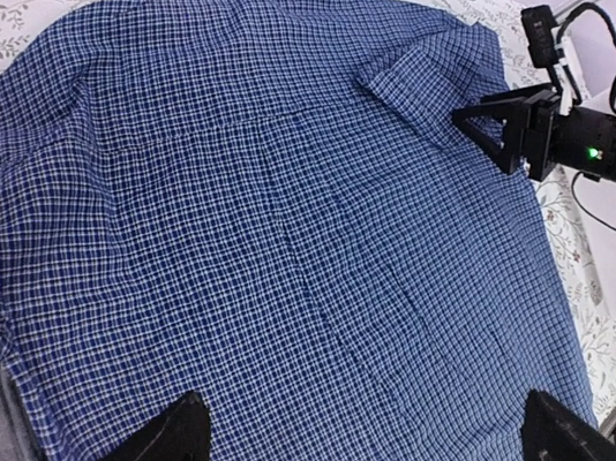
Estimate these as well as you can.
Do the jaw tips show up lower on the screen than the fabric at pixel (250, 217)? yes
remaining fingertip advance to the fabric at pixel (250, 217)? 7.5 in
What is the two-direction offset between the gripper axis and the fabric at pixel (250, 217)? left: 3.3 in, down: 1.3 in
